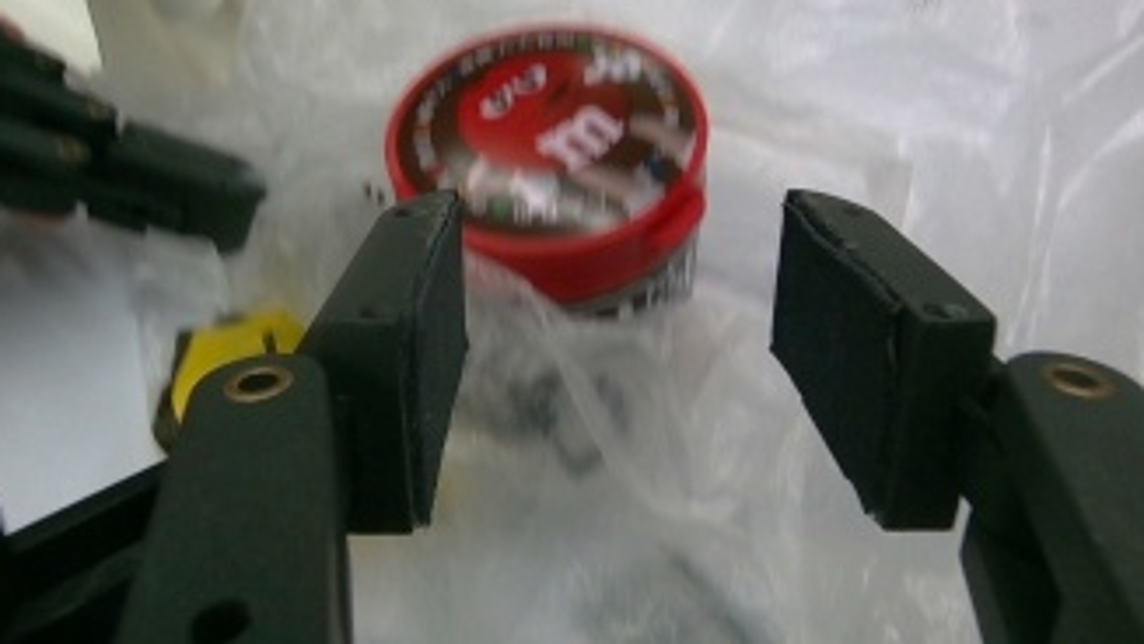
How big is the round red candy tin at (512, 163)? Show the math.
Physical span ≈ 6.1 cm
Edge pixels: (385, 157), (699, 174)
Span in pixels = √((699 − 385)² + (174 − 157)²) = 314 px
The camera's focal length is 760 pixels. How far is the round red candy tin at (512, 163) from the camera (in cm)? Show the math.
Depth = focal length × physical span / span in pixels = 760 × 6.1 / 314 = 14.8 cm
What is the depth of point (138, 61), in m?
0.228
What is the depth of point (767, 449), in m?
0.178
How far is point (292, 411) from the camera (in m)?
0.065
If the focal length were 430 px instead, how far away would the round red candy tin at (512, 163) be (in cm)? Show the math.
Depth = focal length × physical span / span in pixels = 430 × 6.1 / 314 = 8.4 cm
